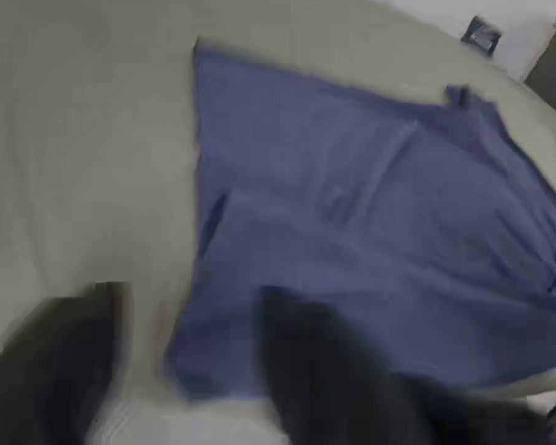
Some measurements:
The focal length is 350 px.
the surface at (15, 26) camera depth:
26.6 centimetres.
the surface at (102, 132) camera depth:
25.6 centimetres.
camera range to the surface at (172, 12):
39.3 centimetres.
